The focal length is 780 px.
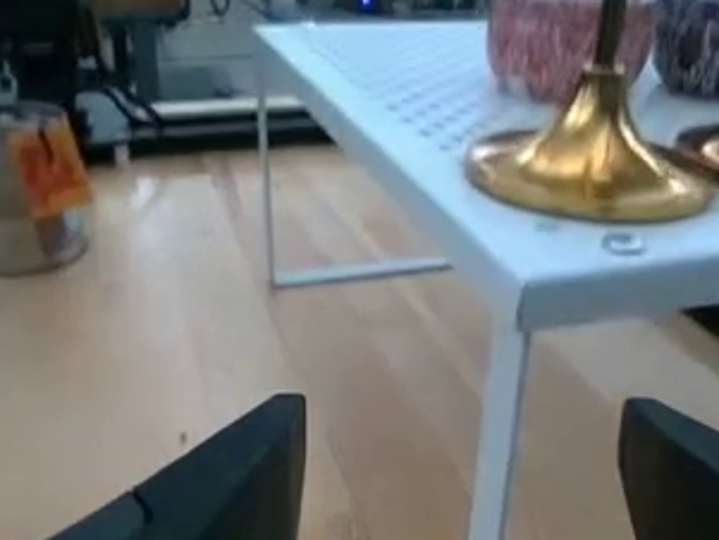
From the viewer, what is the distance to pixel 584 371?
40.1 cm

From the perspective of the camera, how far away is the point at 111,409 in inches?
14.52

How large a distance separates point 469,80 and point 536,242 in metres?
0.162

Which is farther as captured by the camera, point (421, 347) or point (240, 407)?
point (421, 347)

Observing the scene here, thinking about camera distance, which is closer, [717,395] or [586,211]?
[586,211]

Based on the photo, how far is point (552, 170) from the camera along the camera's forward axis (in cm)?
19.3

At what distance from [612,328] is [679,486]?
374 millimetres

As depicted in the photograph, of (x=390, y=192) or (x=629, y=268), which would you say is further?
(x=390, y=192)

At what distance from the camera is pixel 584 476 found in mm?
327

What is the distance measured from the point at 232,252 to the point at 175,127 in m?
0.241

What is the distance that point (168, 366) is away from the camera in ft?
1.323

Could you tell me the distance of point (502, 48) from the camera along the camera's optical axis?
0.958 ft

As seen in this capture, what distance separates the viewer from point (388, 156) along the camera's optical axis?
22.8 cm

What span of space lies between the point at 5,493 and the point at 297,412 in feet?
0.877

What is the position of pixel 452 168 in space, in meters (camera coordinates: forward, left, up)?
(0.218, -0.026, 0.028)

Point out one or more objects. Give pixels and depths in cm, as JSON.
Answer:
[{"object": "white shelf", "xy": [426, 75], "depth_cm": 32.0}]

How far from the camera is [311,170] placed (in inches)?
26.86

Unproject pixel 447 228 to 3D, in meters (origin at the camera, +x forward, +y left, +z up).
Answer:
(0.188, -0.022, 0.010)
